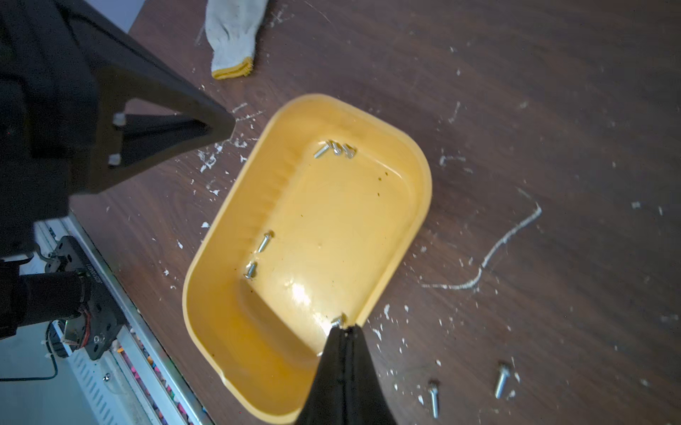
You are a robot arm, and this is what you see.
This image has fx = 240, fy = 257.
* **sensor-to-point at (x=298, y=363) distance:** 250 millimetres.
* **depth at the point at (x=226, y=206):** 233 millimetres.
* **sensor-to-point at (x=369, y=368) distance:** 72 millimetres.
